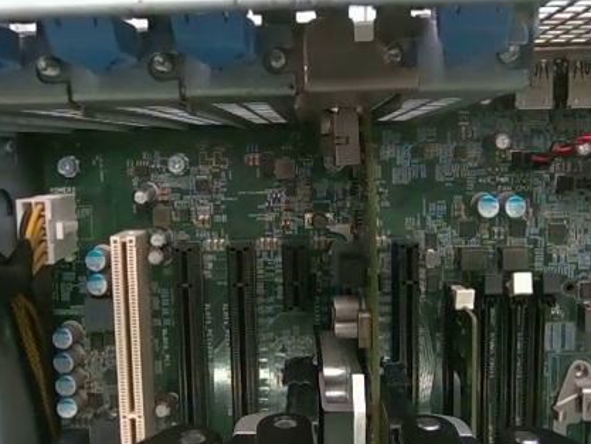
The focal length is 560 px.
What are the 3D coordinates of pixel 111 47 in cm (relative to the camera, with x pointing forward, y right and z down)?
(8.8, -2.9, -2.8)

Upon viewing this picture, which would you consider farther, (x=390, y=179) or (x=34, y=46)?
(x=390, y=179)

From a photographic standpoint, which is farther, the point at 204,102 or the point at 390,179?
the point at 390,179

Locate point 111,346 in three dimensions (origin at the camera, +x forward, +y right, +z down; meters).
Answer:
(0.219, -0.071, 0.048)

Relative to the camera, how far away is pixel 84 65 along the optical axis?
3.59 inches

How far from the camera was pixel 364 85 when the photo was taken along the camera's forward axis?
3.90 inches

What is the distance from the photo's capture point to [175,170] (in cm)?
20.8

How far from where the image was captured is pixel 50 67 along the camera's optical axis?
0.318ft

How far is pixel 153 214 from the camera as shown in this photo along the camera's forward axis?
0.212 m

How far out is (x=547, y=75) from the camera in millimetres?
184

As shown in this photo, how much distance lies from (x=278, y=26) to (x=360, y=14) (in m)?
0.014

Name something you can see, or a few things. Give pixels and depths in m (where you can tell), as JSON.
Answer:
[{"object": "gpu", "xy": [342, 416]}, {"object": "blue clips", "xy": [87, 40], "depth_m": 0.086}]

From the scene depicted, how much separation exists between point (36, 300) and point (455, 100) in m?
0.164

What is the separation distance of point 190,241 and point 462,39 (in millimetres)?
146

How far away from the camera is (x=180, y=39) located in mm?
85

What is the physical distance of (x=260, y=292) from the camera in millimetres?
214

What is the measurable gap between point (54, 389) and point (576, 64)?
224 mm
